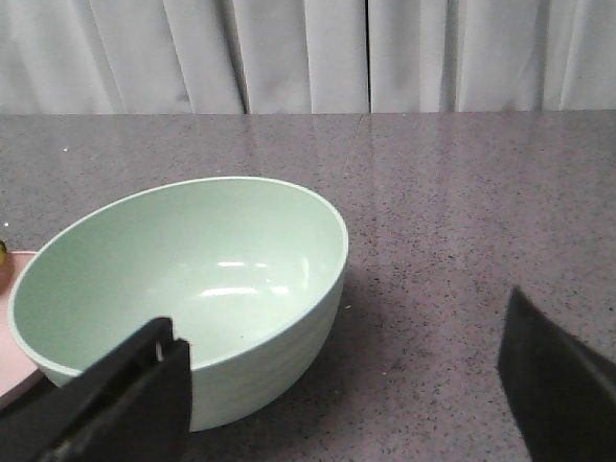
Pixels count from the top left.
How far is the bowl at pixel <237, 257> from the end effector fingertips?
That's about 306 millimeters.
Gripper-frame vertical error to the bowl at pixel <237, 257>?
It's 111 millimeters down in the gripper's frame.
